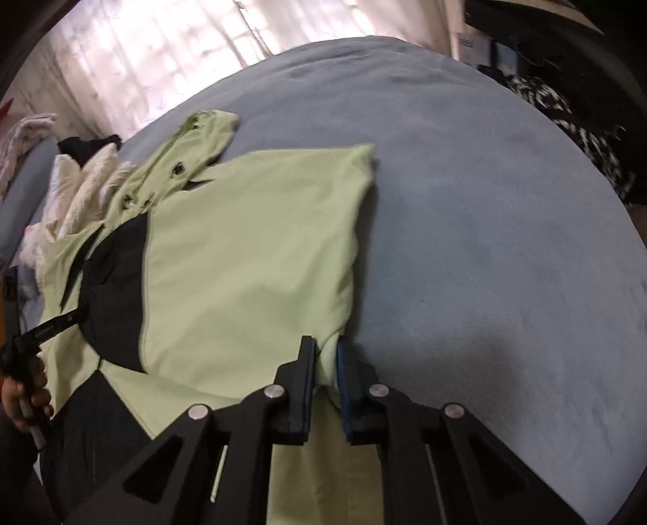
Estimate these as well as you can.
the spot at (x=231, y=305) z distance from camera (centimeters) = 15.0
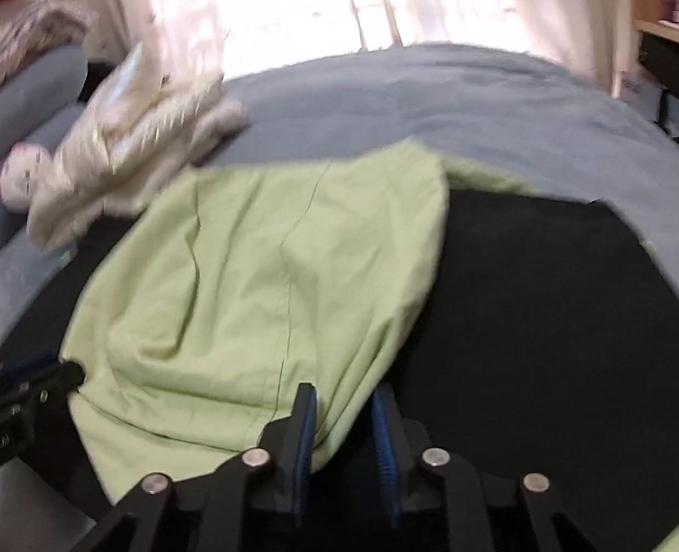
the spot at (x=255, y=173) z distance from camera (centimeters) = 27.8
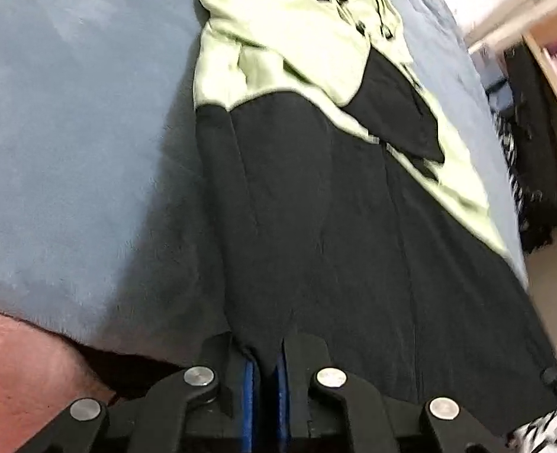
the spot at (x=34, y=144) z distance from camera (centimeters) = 19.5
